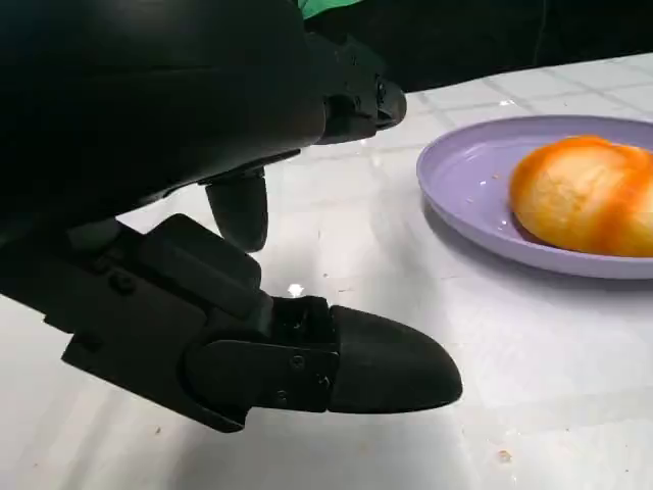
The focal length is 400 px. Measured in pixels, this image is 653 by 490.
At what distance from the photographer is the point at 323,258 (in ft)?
0.784

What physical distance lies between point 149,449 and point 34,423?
5.7 cm

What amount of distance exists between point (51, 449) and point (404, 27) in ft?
2.343

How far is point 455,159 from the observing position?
1.014ft

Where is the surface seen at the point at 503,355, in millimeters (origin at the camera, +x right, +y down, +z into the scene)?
(71, 45, 165)

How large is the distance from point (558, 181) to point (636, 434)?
118 millimetres

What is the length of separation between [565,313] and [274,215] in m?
0.191

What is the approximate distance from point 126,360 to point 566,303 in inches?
7.21

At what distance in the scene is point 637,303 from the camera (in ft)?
0.589

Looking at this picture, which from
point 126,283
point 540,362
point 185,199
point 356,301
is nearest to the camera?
point 126,283

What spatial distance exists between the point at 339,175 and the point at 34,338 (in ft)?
0.765

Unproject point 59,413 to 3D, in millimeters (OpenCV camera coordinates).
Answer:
(-114, 70, 166)

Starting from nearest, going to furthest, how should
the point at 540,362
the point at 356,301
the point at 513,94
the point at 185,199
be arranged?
1. the point at 540,362
2. the point at 356,301
3. the point at 185,199
4. the point at 513,94

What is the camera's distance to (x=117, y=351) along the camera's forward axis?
7.9cm

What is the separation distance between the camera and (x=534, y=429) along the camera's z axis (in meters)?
0.138

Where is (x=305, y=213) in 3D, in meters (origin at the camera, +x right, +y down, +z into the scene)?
(-0.019, -0.023, 0.288)

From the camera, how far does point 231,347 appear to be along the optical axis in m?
0.082

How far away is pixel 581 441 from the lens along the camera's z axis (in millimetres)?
133

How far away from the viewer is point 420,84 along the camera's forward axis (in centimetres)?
71.4

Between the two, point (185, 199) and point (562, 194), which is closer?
point (562, 194)

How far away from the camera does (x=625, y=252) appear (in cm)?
18.0

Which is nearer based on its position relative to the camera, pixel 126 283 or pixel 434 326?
pixel 126 283
